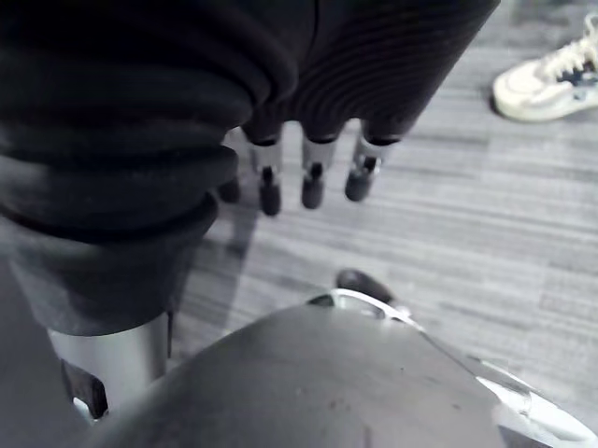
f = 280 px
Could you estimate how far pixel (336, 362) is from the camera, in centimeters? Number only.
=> 12.4
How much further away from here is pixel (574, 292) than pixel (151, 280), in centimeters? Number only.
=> 39.1
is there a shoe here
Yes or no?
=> yes
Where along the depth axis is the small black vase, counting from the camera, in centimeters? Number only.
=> not in view
